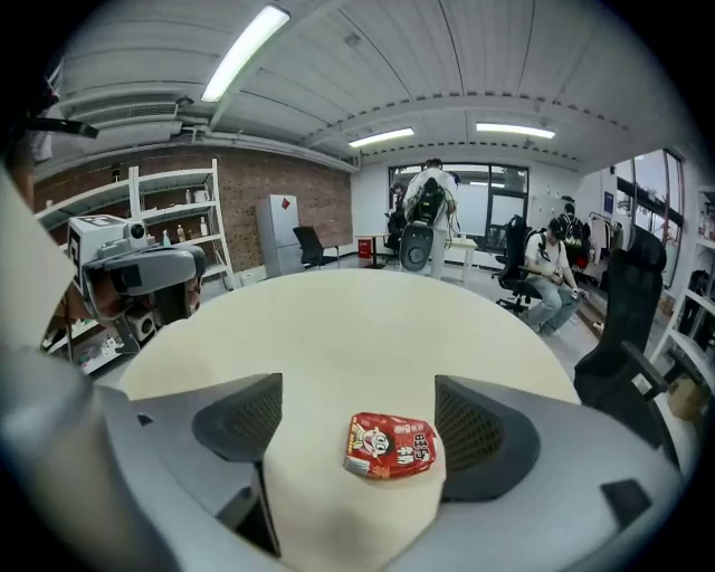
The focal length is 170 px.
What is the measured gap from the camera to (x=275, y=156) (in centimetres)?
260.3

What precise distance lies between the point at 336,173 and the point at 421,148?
7.551 ft

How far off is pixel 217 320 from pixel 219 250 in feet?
8.633

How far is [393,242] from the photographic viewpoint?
4.116m

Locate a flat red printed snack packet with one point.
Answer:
[390,446]

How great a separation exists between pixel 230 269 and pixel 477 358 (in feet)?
8.770

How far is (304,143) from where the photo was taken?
2788 millimetres

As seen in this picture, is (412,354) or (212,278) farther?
(212,278)

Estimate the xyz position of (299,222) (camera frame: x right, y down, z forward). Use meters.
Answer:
(-1.215, -1.554, 3.513)

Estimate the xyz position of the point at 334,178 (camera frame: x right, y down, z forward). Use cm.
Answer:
(-54.0, -308.5, 403.8)

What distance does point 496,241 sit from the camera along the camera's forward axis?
3.390m

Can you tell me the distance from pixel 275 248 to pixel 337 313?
8.641ft

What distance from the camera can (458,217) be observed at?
3.680m

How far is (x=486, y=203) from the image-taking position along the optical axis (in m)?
3.201

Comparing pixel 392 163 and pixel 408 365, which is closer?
pixel 408 365

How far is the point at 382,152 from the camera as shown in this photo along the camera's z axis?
3723 millimetres

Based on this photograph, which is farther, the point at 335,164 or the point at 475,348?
the point at 335,164

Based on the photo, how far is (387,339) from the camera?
0.356 metres
